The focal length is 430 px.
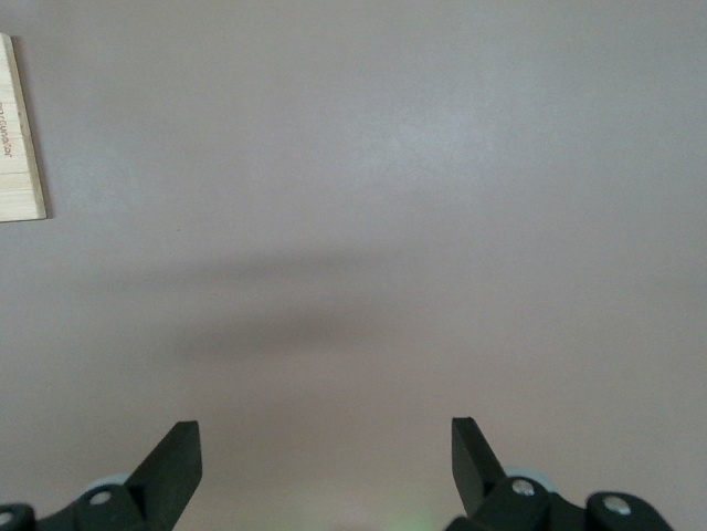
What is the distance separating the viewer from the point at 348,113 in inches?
22.15

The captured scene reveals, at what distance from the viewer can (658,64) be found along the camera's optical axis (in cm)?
54.2

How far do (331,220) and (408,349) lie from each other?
8.48 inches

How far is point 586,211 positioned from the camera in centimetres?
57.9

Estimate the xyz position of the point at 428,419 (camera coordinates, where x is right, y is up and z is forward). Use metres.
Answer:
(0.108, -0.230, 0.643)

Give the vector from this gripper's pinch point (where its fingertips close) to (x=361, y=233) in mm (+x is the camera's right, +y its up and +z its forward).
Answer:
(18, 106, 429)

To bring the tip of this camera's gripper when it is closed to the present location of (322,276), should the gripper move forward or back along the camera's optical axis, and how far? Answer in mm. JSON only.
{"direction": "forward", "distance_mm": 441}

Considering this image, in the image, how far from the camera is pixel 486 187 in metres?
0.577

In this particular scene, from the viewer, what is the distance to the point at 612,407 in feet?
2.074

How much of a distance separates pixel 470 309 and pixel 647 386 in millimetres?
293

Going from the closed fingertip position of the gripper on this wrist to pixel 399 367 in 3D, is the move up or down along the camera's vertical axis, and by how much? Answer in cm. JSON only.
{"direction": "down", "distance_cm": 8.8}

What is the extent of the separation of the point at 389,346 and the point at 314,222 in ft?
0.684

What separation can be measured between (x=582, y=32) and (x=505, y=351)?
43.3cm

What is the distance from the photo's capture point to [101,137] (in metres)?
0.576

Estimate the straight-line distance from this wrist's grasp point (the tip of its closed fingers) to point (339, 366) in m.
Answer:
0.475

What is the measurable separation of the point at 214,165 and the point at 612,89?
1.750 ft

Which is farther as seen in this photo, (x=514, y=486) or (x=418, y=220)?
(x=418, y=220)

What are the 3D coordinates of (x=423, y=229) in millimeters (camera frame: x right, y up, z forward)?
(93, 52, 589)

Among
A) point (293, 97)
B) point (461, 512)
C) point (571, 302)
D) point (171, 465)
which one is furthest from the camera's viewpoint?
point (461, 512)

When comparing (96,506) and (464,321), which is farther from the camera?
(464,321)

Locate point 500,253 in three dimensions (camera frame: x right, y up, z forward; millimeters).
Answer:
(201, 19, 593)

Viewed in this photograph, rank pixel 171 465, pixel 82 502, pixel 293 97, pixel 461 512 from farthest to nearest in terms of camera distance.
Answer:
pixel 461 512 → pixel 293 97 → pixel 171 465 → pixel 82 502

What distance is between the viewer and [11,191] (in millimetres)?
569

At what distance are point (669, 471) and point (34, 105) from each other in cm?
105.7

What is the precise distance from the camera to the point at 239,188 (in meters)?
0.585

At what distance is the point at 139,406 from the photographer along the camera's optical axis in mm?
651

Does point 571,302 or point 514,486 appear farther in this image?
point 571,302
